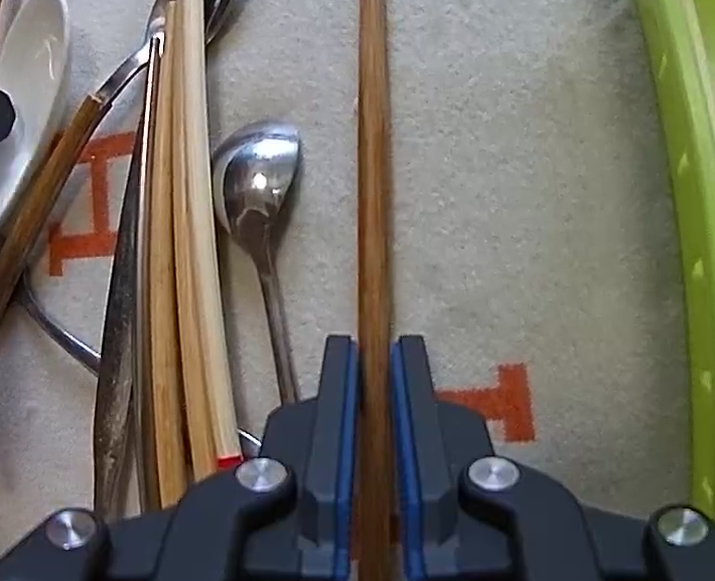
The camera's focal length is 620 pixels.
Relative to the camera, the spot at pixel (580, 40) sits at a depth of 5 in.
The z-distance from the camera to the spot at pixel (26, 422) is 7 in.
Going straight from the spot at pixel (451, 453) to the spot at pixel (26, 422) covers 6 in.
The camera sees the spot at pixel (188, 32) at a depth of 6 in.
The spot at pixel (527, 556) is at a depth of 3 in.
